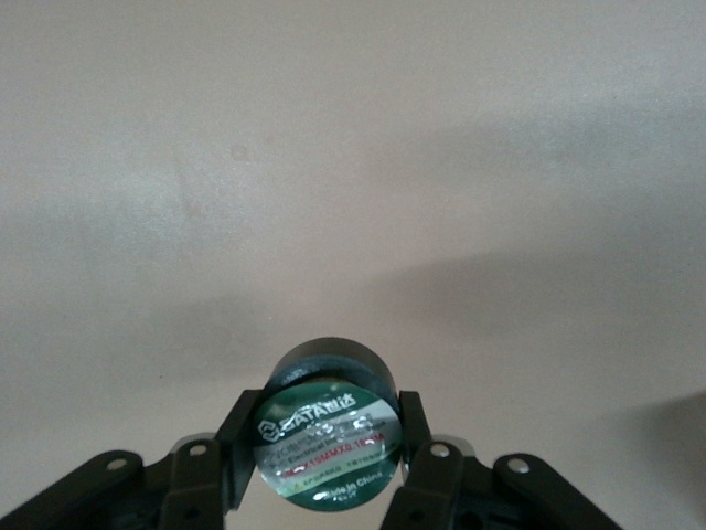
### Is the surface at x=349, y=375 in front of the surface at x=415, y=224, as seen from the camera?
Yes.

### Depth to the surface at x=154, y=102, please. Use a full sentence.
The surface at x=154, y=102 has a depth from the camera of 25 cm.

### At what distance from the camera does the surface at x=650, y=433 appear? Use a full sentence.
The surface at x=650, y=433 sits 29 cm from the camera.

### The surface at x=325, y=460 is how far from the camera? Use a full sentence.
Relative to the camera, the surface at x=325, y=460 sits at a depth of 13 cm.

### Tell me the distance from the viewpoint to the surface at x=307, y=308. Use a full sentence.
From the look of it, the surface at x=307, y=308 is 28 cm from the camera.

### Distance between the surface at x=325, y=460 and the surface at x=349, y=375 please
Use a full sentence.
From the surface at x=325, y=460 to the surface at x=349, y=375 it is 3 cm.

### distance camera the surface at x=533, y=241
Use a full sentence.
From the lens, the surface at x=533, y=241 is about 27 cm away.

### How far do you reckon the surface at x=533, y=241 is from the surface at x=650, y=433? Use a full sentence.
Going straight from the surface at x=533, y=241 to the surface at x=650, y=433 covers 16 cm.

